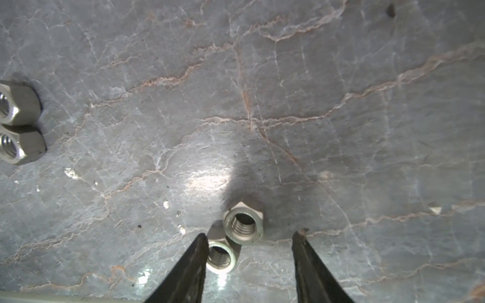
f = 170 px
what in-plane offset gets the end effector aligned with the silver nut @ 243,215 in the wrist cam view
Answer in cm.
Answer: 0.2 cm to the left, then 0.2 cm up
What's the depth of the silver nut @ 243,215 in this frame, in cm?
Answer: 10.8 cm
